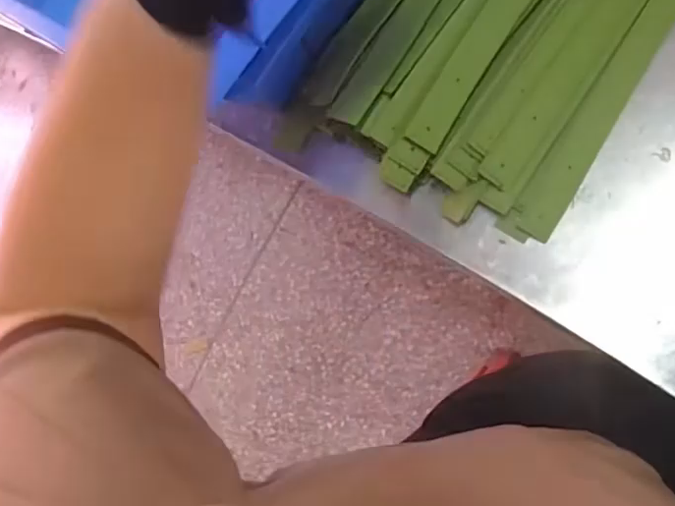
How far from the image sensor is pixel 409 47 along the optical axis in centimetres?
40.6

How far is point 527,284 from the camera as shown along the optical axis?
398mm

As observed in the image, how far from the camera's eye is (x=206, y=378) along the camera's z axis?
1347 millimetres

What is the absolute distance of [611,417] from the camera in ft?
1.619

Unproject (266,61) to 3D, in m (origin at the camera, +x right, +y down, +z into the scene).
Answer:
(-0.053, -0.135, 0.409)

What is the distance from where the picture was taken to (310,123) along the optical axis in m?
0.463

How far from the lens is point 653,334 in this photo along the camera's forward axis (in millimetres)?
363

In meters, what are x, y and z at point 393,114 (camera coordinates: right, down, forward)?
(0.035, -0.095, 0.403)

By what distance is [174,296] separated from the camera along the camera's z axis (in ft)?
4.669

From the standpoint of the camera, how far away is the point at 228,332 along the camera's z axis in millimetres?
1332

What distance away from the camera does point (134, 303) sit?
315 millimetres

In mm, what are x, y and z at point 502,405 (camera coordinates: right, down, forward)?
(144, 134, 504)
